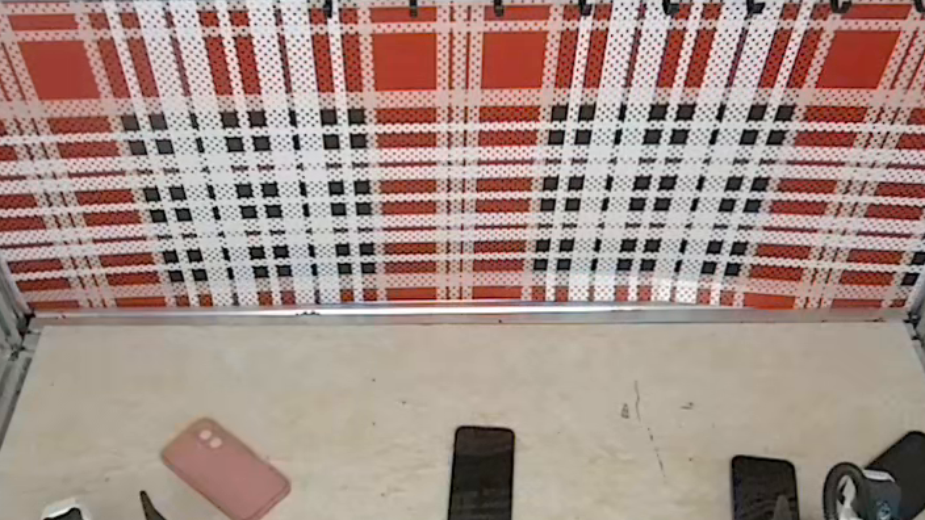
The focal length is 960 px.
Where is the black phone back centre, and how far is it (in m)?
(481, 468), 1.077 m
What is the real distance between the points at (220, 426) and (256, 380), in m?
0.09
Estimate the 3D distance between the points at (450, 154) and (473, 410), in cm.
29.8
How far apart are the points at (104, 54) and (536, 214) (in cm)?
52.1
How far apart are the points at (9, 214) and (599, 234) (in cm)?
71.9
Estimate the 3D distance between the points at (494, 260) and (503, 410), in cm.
22.7
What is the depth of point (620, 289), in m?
1.27
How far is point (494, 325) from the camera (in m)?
1.25
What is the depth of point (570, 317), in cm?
131.1
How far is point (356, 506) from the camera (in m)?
1.06
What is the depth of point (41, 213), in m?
1.16
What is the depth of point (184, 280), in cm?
125.4
